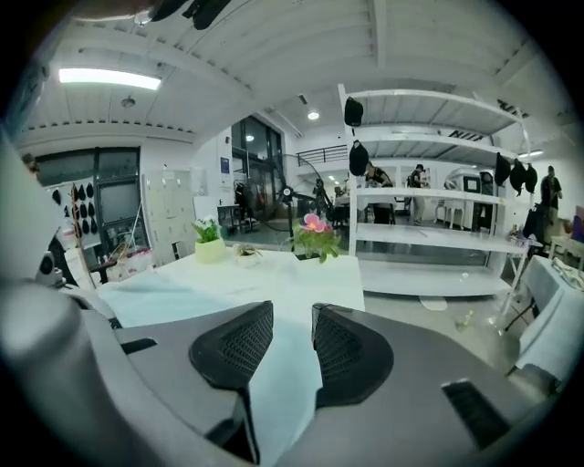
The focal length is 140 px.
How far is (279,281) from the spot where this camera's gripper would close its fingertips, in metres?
0.24

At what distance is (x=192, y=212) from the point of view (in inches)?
94.15

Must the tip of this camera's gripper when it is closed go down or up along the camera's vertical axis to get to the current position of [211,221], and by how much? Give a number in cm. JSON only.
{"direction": "up", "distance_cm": 11.0}

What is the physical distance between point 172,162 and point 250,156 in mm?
2981

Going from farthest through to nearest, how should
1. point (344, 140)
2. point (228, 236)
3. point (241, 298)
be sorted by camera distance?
point (344, 140)
point (228, 236)
point (241, 298)

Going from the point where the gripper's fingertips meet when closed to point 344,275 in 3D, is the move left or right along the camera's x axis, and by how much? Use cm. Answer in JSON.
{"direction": "right", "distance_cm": 14.2}

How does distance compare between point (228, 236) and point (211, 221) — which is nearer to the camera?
point (211, 221)

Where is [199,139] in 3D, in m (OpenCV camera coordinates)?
(-2.163, -2.260, 2.448)

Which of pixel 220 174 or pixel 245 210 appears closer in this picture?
pixel 220 174

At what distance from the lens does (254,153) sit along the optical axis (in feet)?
15.72

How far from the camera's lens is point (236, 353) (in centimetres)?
6.2

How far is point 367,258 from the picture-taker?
167.6cm

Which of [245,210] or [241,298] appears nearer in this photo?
[241,298]

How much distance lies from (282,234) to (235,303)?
2.72 metres

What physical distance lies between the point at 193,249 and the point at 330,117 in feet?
24.76

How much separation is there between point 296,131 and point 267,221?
24.245ft

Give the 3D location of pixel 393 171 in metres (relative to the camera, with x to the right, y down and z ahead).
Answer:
(4.359, -2.824, 4.851)

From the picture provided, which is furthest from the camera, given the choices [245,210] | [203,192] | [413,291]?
[245,210]

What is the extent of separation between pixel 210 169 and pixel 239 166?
1554 millimetres

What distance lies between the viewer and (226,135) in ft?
10.84

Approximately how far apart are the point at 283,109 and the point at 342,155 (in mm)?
3525

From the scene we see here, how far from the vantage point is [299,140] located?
268.22 inches

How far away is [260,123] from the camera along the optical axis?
16.465ft

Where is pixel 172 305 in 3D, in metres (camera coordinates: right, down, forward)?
(-0.272, 0.156, 0.236)

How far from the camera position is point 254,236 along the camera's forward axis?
9.896 feet

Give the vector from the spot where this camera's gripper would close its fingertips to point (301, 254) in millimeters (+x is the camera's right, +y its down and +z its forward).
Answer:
(27, -13, 202)

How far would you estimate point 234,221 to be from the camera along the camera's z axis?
3.83 m
